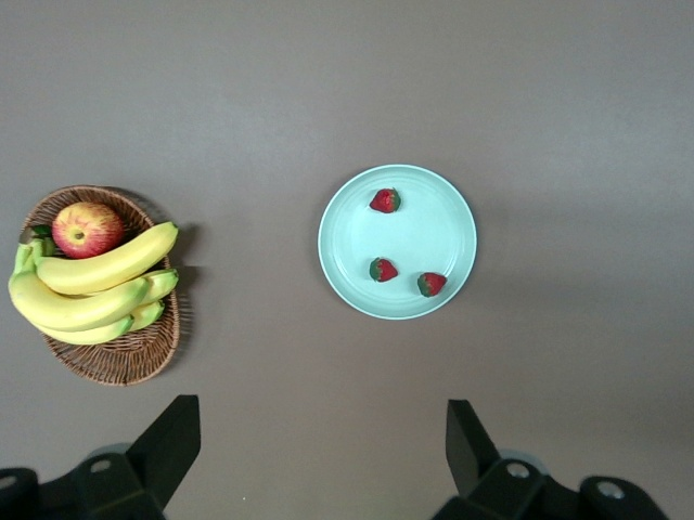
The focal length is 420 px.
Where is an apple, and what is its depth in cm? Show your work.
Position in the image: (88, 230)
Endpoints: (78, 203), (96, 255)
Apparent span = √((96 − 78)² + (255 − 203)²) = 55 px
Actual span ≈ 6.6 cm
Distance = focal length × actual span / apparent span = 420 × 6.6 / 55 = 50.4 cm
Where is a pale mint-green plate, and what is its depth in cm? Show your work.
Position in the image: (429, 235)
Endpoints: (318, 242), (476, 242)
Apparent span = 476 − 318 = 158 px
Actual span ≈ 20.0 cm
Distance = focal length × actual span / apparent span = 420 × 20.0 / 158 = 53.2 cm
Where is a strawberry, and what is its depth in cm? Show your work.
Position in the image: (386, 200)
Endpoints: (372, 200), (400, 200)
Apparent span = 400 − 372 = 28 px
Actual span ≈ 3.5 cm
Distance = focal length × actual span / apparent span = 420 × 3.5 / 28 = 52.5 cm
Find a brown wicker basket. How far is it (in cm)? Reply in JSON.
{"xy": [136, 356], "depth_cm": 60.2}
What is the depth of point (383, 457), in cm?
62.6
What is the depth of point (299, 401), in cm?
61.5
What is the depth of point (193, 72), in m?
0.524
